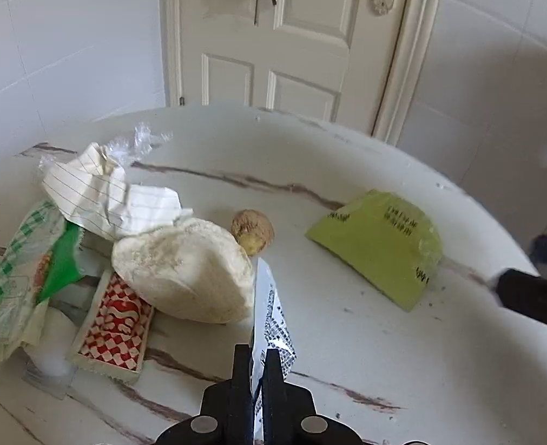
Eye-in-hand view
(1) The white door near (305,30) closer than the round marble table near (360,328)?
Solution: No
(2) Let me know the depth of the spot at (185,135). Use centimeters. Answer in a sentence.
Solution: The spot at (185,135) is at a depth of 38.0 centimeters.
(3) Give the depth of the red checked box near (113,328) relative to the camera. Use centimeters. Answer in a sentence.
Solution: The estimated depth of the red checked box near (113,328) from the camera is 19.7 centimeters.
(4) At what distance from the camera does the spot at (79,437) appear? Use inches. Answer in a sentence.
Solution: In camera coordinates, the spot at (79,437) has a depth of 6.1 inches.
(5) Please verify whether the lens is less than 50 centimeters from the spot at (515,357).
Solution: Yes
